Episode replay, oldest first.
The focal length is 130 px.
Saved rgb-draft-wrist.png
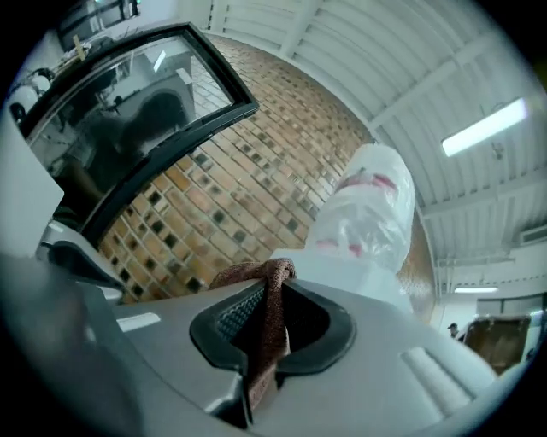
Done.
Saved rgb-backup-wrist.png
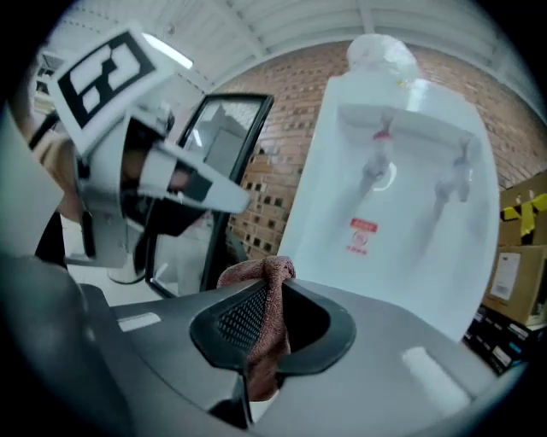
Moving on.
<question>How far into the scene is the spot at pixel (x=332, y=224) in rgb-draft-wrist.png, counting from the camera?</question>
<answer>Maybe 26.4cm.</answer>
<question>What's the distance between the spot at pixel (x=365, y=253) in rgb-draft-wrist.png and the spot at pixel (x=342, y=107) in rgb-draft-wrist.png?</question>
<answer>151.8cm or so.</answer>
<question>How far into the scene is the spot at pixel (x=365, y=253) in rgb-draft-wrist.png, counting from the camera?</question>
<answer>Close to 18.3cm.</answer>
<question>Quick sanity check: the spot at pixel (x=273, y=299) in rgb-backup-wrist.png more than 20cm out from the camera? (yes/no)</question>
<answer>no</answer>
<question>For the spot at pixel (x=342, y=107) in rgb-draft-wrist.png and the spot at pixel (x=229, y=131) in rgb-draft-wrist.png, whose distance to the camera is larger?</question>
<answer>The spot at pixel (x=342, y=107) in rgb-draft-wrist.png is further.</answer>
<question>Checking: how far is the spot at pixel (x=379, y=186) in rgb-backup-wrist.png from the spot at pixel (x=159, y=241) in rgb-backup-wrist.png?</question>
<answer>Looks like 89.4cm.</answer>
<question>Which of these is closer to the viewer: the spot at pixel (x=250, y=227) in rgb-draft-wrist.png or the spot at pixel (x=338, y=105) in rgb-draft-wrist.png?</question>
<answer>Closer: the spot at pixel (x=250, y=227) in rgb-draft-wrist.png</answer>
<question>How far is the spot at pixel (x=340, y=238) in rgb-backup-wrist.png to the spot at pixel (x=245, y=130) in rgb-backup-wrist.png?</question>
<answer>About 51.7cm, straight-line.</answer>
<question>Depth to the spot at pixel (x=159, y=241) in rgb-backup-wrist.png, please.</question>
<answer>It's 55.6cm away.</answer>
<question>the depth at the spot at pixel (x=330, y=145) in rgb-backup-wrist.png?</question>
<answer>Maybe 15.8cm.</answer>
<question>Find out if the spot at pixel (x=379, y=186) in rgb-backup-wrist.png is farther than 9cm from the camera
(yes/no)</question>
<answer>yes</answer>
